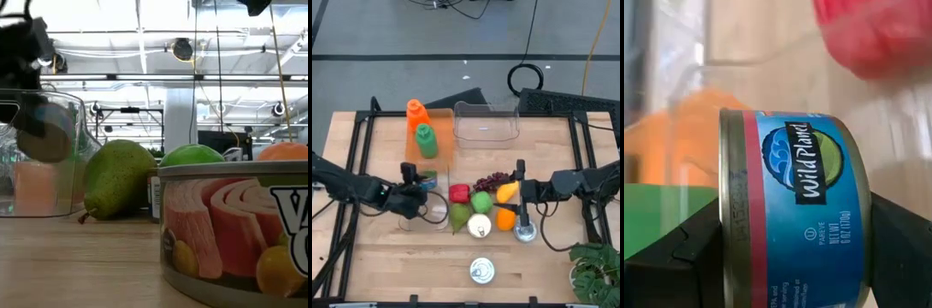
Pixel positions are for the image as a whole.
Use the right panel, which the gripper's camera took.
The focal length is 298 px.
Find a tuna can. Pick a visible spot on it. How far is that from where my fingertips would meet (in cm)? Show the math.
Where the fingertips would meet: pixel (791, 198), depth ≈ 11.0 cm
Tuna can: pixel (790, 206), depth ≈ 7.9 cm
Ahead = object depth − fingertip depth = 7.9 − 11.0 = -3.1 cm
Right of the fingertips ≈ -0.3 cm
Down from the fingertips ≈ -0.3 cm
Distance = √(ahead² + right² + down²) = √((-3.1)² + (-0.3)² + (-0.3)²) = 3.1 cm
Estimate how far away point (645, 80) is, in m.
0.441
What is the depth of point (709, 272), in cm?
6.7
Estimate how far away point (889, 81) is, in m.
0.199
